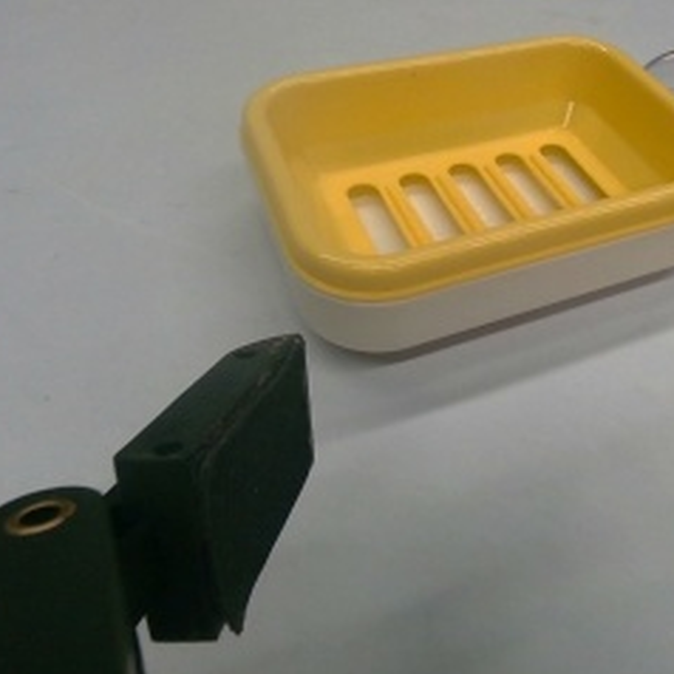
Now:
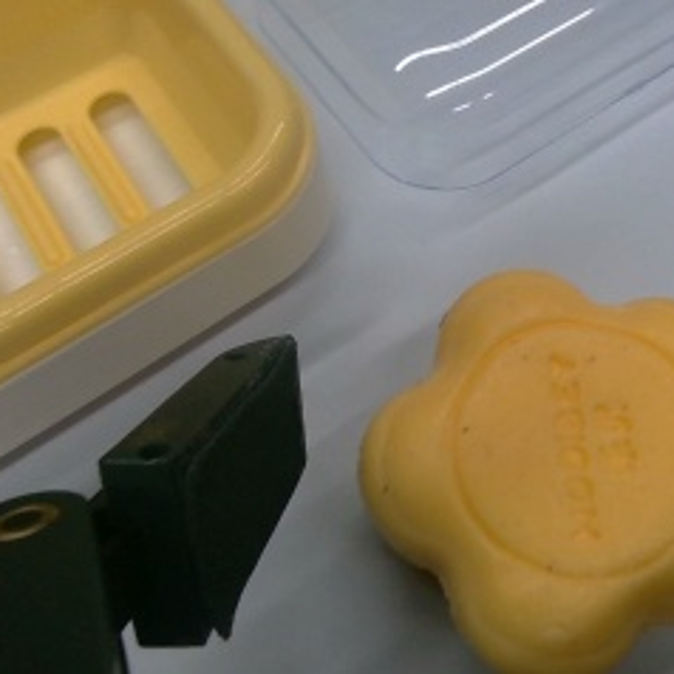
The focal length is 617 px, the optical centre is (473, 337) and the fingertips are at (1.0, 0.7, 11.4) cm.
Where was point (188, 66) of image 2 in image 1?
[621, 134]
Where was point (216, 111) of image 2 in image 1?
[643, 159]
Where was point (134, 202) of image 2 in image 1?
[570, 201]
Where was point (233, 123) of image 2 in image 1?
[655, 168]
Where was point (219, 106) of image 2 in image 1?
[649, 155]
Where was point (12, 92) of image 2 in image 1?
[495, 130]
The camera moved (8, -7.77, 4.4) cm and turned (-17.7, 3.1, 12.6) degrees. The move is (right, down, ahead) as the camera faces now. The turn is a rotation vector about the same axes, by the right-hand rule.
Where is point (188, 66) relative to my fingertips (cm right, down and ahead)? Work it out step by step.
Match in image 1: (621, 134)
Lens distortion: small
With the camera's turn undone = (621, 134) rotated by (17.7, -3.1, -12.6) degrees = (530, -135)
Shift in x = 530 - 188 = 342 px
Pixels from centre = 530 - 473 = 57 px
Depth = (focal length * move right - pixels from centre * move ahead) / shift = (617 * 8 - 57 * 4.4) / 342 = (4936 - 250.8) / 342 = 4685.2 / 342 = 13.7 cm
Right of the camera = (x - centre x) * depth / focal length = (188 - 473) * 13.7 / 617 = -6.3 cm
Down from the camera = (y - centre y) * depth / focal length = (66 - 337) * 13.7 / 617 = -6.0 cm
Offset = (right, down, depth) - fingertips = (-6.3, -6.0, 13.7) - (1.0, 0.7, 11.4) = (-7.3, -6.7, 2.3) cm
Is that point where the fingertips would close? no
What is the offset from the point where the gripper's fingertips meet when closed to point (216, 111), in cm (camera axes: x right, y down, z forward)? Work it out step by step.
Match in image 1: (643, 159)
Lens distortion: small
With the camera's turn undone = (643, 159) rotated by (17.7, -3.1, -12.6) degrees = (560, -107)
Shift in x = 560 - 216 = 344 px
Pixels from centre = 560 - 473 = 87 px
Depth = (focal length * move right - pixels from centre * move ahead) / shift = (617 * 8 - 87 * 4.4) / 344 = (4936 - 382.8) / 344 = 4553.2 / 344 = 13.2 cm
Right of the camera = (x - centre x) * depth / focal length = (216 - 473) * 13.2 / 617 = -5.5 cm
Down from the camera = (y - centre y) * depth / focal length = (111 - 337) * 13.2 / 617 = -4.8 cm
Offset = (right, down, depth) - fingertips = (-5.5, -4.8, 13.2) - (1.0, 0.7, 11.4) = (-6.5, -5.5, 1.8) cm
Is that point where the fingertips would close? no
